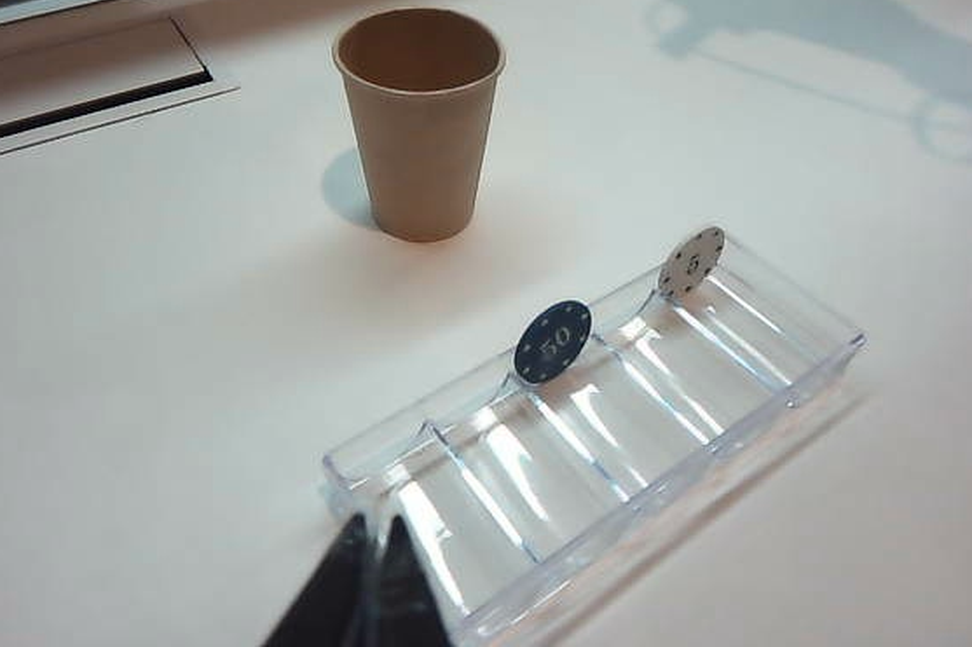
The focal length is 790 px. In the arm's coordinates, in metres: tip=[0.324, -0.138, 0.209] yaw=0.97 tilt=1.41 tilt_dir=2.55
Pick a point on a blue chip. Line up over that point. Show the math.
Blue chip: pixel (554, 337)
Going straight down, the gripper lands: below the image
Offset right in the image ≈ 0.041 m
Offset up in the image ≈ 0.165 m
Image right, in the arm's axes = (cos(yaw), sin(yaw)) = (cos(0.97), sin(0.97)) = (0.565, 0.825)
Image up, in the arm's axes = (-sin(yaw), cos(yaw)) = (-0.825, 0.565)
Move = offset right · image right + offset up · image up = 0.041 · (0.565, 0.825) + 0.165 · (-0.825, 0.565) = (-0.113, 0.127) m
New position = tip + move = (0.324, -0.138) + (-0.113, 0.127) = (0.211, -0.011) m
Length of the move = √((-0.113)² + 0.127²) = 0.170 m
Lined up already (within 0.02 m)? 0.170 ≥ 0.02, so no
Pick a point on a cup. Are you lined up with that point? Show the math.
Cup: pixel (419, 67)
Going straight down, the gripper lands: below the image
Offset right in the image ≈ -0.013 m
Offset up in the image ≈ 0.295 m
Image right, in the arm's axes = (cos(yaw), sin(yaw)) = (cos(0.97), sin(0.97)) = (0.565, 0.825)
Image up, in the arm's axes = (-sin(yaw), cos(yaw)) = (-0.825, 0.565)
Move = offset right · image right + offset up · image up = -0.013 · (0.565, 0.825) + 0.295 · (-0.825, 0.565) = (-0.251, 0.156) m
New position = tip + move = (0.324, -0.138) + (-0.251, 0.156) = (0.073, 0.018) m
Length of the move = √((-0.251)² + 0.156²) = 0.296 m
Lined up (within 0.02 m)? 0.296 ≥ 0.02, so no
